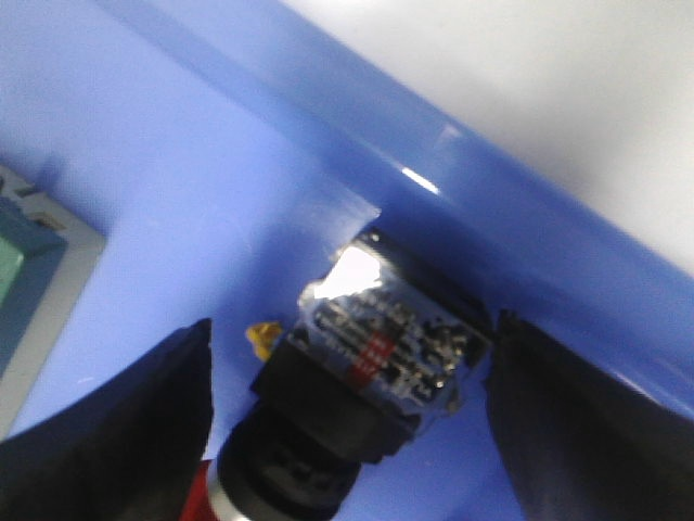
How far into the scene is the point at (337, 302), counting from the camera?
About 10.3 cm.
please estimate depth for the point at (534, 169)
About 12.3 cm.
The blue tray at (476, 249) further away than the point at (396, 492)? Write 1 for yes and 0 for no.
0
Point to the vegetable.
I don't see the vegetable anywhere in the frame.
